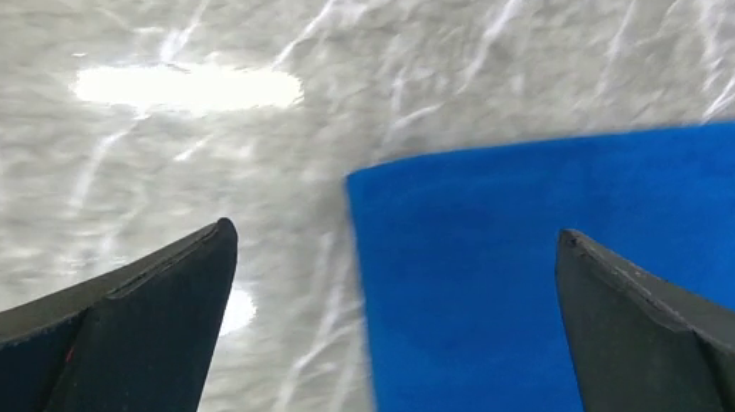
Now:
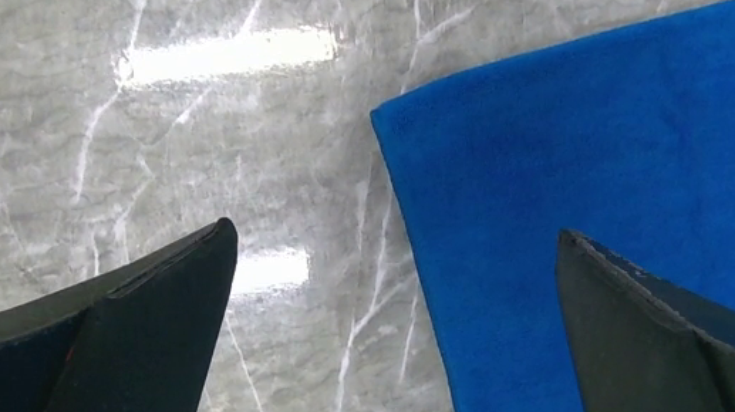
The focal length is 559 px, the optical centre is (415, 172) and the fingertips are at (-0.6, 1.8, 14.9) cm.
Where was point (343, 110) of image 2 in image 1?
[322, 171]
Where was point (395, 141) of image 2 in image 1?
[362, 204]
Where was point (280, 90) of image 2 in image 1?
[271, 146]
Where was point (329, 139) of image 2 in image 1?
[305, 194]
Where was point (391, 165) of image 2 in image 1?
[357, 224]
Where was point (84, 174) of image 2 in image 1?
[84, 191]
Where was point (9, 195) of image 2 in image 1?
[10, 201]
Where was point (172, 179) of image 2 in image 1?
[163, 208]
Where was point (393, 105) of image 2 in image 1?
[364, 174]
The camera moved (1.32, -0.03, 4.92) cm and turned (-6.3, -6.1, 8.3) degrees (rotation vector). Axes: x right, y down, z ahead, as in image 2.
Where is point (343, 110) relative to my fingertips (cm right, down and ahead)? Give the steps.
Same point in image 1: (322, 171)
Lens distortion: small
Corrected for the turn = (322, 171) rotated by (6.3, 6.1, -8.3) degrees = (378, 119)
Disparity in x = 378 - 343 = 35 px
Pixels from centre = 378 - 415 = -37 px
Depth = (focal length · move right - pixels from centre · move ahead) / disparity = (559 · 1.32 - (-37) · 4.92) / 35 = (737.88 - (-182.04)) / 35 = 919.92 / 35 = 26.3 cm
Right of the camera = (x - centre x) · depth / focal length = (343 - 415) · 26.3 / 559 = -3.4 cm
Down from the camera = (y - centre y) · depth / focal length = (110 - 172) · 26.3 / 559 = -2.9 cm
Offset = (right, down, depth) - fingertips = (-3.4, -2.9, 26.3) - (-0.6, 1.8, 14.9) = (-2.8, -4.7, 11.4) cm
Between the fingers? no
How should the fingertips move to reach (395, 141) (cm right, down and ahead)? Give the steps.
Same point in image 1: (362, 204)
Lens distortion: small
Corrected for the turn = (362, 204) rotated by (6.3, 6.1, -8.3) degrees = (422, 146)
Disparity in x = 422 - 395 = 27 px
Pixels from centre = 422 - 415 = 7 px
Depth = (focal length · move right - pixels from centre · move ahead) / disparity = (559 · 1.32 - 7 · 4.92) / 27 = (737.88 - 34.44) / 27 = 703.44 / 27 = 26.1 cm
Right of the camera = (x - centre x) · depth / focal length = (395 - 415) · 26.1 / 559 = -0.9 cm
Down from the camera = (y - centre y) · depth / focal length = (141 - 172) · 26.1 / 559 = -1.4 cm
Offset = (right, down, depth) - fingertips = (-0.9, -1.4, 26.1) - (-0.6, 1.8, 14.9) = (-0.3, -3.2, 11.2) cm
Between the fingers? no
